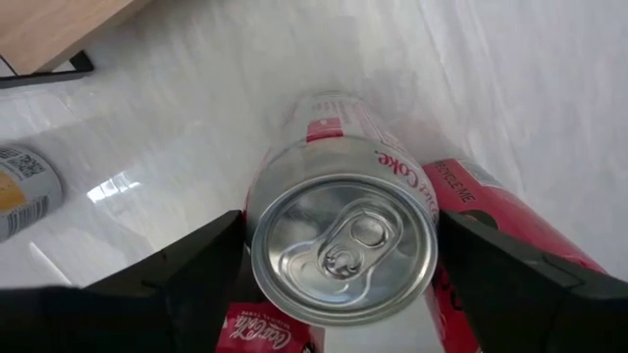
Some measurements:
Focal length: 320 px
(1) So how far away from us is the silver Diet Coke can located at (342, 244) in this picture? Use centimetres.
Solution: approximately 9.3 centimeters
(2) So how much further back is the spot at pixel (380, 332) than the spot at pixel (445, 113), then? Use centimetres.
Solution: approximately 5.7 centimeters
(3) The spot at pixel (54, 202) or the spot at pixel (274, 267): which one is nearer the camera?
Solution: the spot at pixel (274, 267)
